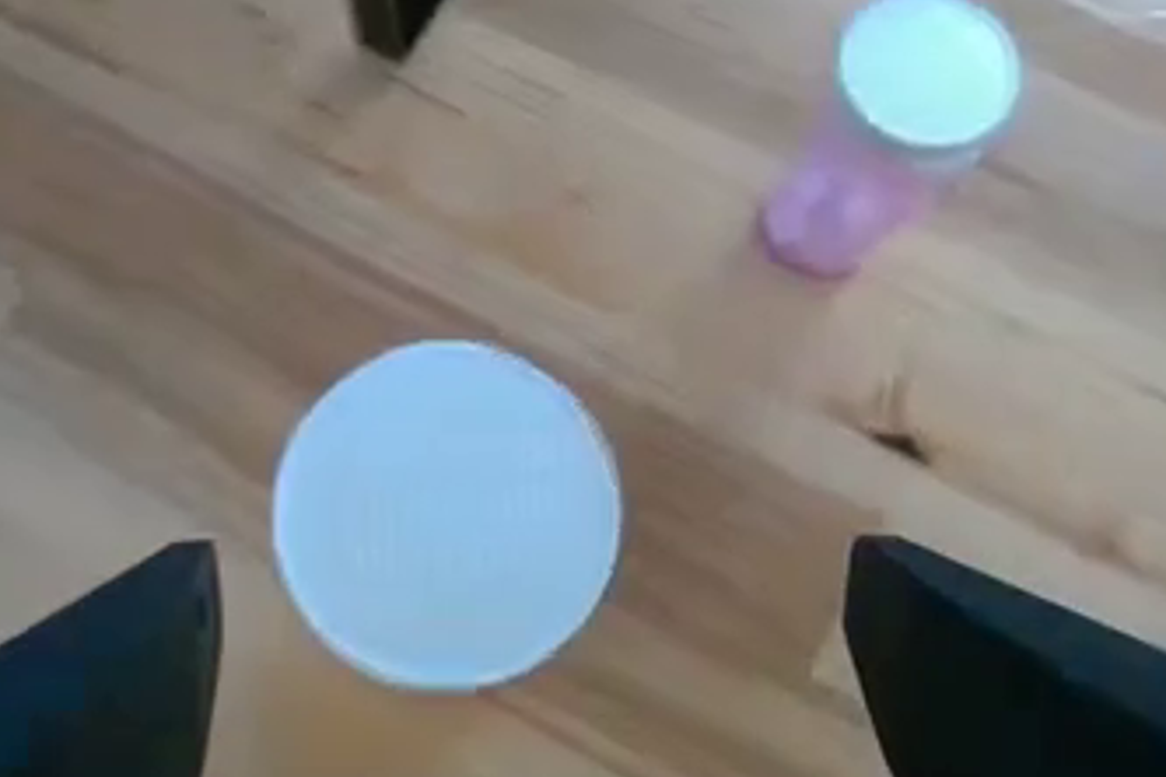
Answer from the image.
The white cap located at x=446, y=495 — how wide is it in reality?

43 millimeters

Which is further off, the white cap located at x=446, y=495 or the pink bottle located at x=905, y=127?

the pink bottle

